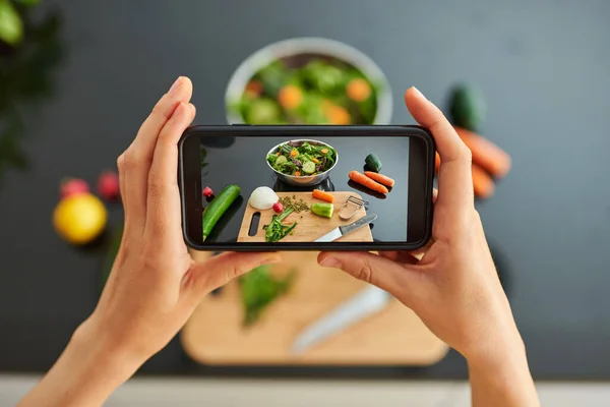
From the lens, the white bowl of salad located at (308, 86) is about 137.6 cm away.
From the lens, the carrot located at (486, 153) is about 137.6 cm away.
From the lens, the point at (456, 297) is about 100.1 cm away.
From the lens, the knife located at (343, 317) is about 131.1 cm away.
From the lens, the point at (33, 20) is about 146.9 cm away.
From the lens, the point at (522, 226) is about 138.9 cm away.
